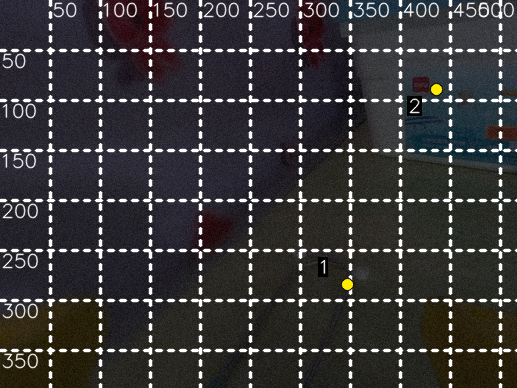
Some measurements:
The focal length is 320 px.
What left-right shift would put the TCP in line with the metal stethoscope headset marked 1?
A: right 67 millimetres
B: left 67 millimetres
A
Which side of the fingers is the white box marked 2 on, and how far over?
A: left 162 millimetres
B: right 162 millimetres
B
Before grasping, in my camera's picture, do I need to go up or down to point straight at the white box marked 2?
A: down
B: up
B
